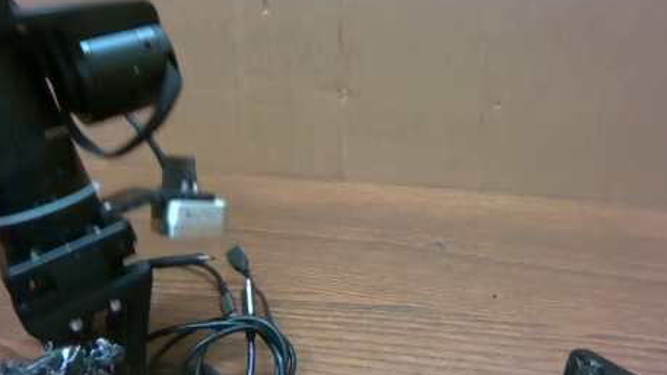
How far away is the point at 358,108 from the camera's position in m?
0.613

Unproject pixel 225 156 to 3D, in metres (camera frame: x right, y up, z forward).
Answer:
(-0.158, 0.045, 0.693)

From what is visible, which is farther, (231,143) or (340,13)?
(231,143)

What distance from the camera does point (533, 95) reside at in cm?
54.9

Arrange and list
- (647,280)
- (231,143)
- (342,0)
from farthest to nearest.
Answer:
(231,143), (342,0), (647,280)

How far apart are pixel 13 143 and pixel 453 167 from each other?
484 millimetres

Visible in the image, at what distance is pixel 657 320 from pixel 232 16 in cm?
56.0

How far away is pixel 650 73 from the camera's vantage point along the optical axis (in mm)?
508

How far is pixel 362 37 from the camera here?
578 mm

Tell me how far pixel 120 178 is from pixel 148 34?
45.7 centimetres

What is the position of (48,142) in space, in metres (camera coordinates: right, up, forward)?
(-0.152, 0.024, 0.252)

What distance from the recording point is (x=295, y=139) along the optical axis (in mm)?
653

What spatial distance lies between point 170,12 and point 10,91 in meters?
0.439

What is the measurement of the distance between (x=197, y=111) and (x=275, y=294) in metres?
0.357

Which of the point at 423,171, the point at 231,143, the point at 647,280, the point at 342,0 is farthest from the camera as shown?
the point at 231,143

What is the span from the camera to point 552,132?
0.558 m

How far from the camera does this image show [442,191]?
1.994 feet

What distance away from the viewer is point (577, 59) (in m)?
0.523

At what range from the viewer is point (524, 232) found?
0.507m

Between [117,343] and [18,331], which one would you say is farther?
[18,331]

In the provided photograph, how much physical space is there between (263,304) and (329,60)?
0.329 m

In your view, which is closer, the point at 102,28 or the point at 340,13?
the point at 102,28

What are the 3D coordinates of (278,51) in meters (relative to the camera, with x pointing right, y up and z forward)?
(-0.071, 0.175, 0.614)
